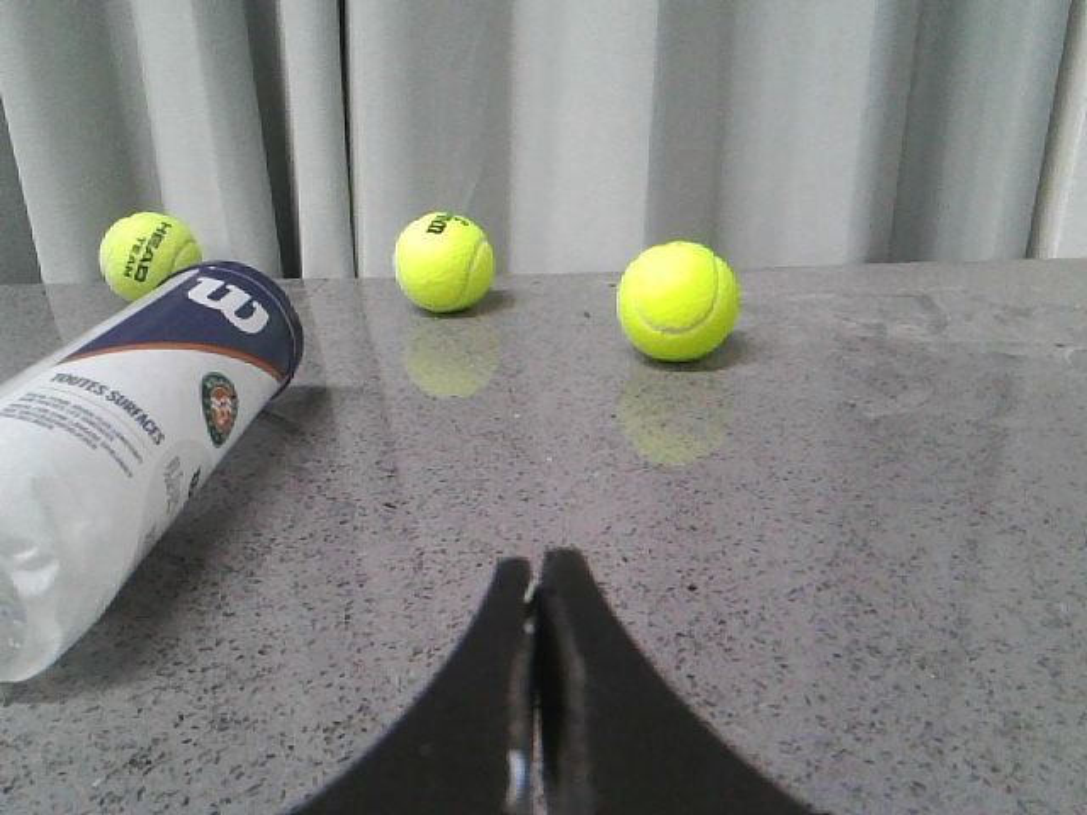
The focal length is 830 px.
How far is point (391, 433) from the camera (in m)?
0.40
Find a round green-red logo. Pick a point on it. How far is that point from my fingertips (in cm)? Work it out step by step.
Where the fingertips would meet: pixel (554, 615), depth ≈ 11.7 cm
Round green-red logo: pixel (216, 389), depth ≈ 33.7 cm
Ahead = object depth - fingertip depth = 33.7 - 11.7 = 22.0 cm
Right of the fingertips ≈ -13.5 cm
Down from the fingertips ≈ -3.2 cm
Total distance = √(ahead² + right² + down²) = √(22.0² + (-13.5)² + (-3.2)²) = 26.0 cm
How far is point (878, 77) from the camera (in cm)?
61.4
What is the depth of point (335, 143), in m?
0.66
